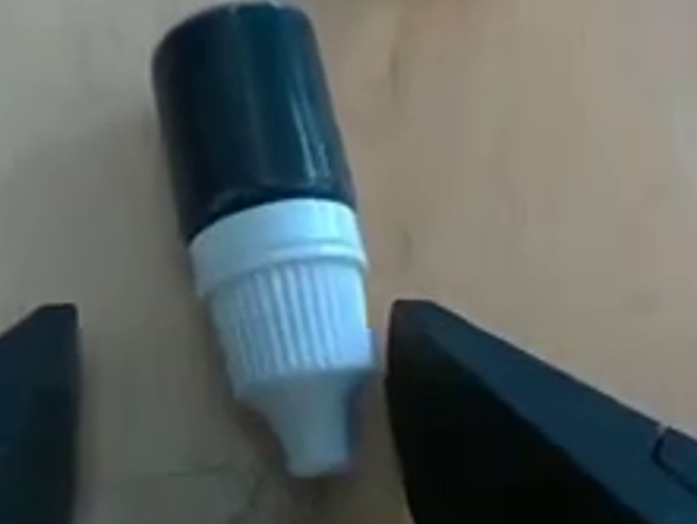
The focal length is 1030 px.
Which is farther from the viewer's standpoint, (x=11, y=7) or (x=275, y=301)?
(x=11, y=7)

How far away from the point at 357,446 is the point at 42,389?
1.51 inches

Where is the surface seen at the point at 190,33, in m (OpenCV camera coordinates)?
(-0.017, -0.025, 0.108)

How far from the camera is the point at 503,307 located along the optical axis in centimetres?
11.9

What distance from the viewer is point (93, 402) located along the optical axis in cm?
10.7

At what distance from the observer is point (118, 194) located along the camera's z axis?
0.380 ft

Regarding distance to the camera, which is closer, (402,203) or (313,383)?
(313,383)

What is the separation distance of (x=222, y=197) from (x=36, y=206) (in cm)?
2.5

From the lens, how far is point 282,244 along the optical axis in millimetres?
101

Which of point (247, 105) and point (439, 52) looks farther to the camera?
point (439, 52)

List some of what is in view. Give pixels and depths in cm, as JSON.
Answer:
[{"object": "white cap", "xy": [285, 291], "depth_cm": 10.0}]

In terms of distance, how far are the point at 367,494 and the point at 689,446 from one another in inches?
1.50

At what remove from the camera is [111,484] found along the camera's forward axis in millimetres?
104

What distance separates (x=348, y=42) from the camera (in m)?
0.128

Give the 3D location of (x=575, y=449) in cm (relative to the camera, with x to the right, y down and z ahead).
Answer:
(1.5, 1.3, 7.8)

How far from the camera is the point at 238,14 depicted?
0.354 ft

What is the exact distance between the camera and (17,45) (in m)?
0.121
